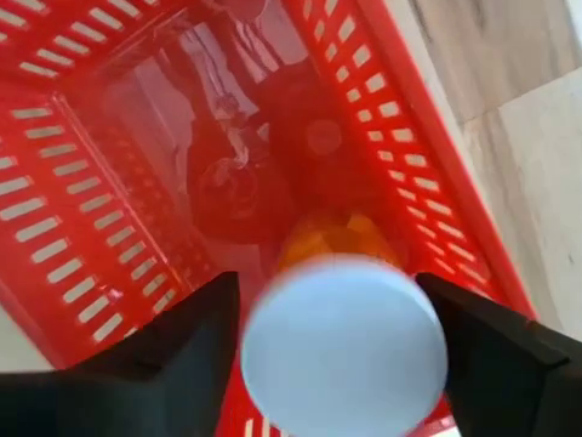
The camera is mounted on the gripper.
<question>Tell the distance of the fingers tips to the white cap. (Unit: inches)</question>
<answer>around 1 inch</answer>
